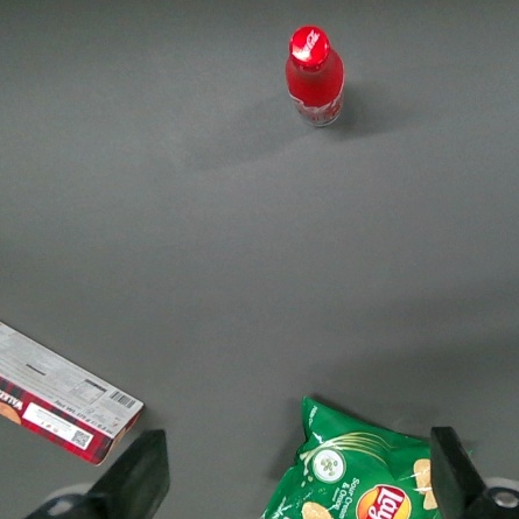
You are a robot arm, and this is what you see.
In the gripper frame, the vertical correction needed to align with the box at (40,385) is 10.8 centimeters down.
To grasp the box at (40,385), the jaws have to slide left.
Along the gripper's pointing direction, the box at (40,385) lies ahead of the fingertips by 30.7 centimeters.
